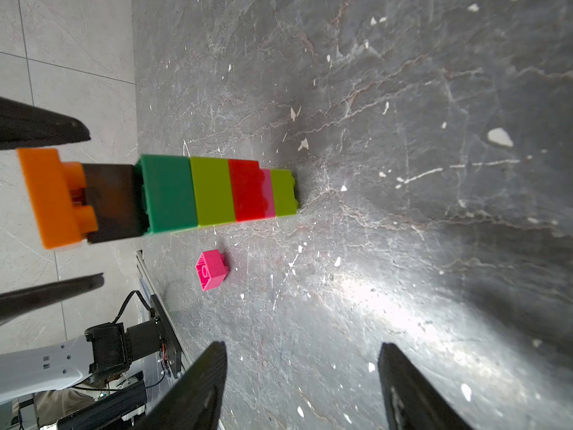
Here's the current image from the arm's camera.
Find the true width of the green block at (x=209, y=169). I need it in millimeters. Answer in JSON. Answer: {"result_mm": 19}
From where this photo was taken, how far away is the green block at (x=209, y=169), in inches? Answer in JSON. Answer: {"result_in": 4.8}
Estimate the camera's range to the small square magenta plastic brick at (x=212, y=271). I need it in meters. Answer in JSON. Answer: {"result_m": 0.264}
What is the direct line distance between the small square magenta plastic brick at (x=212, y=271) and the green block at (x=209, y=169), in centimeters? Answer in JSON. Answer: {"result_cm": 17.2}
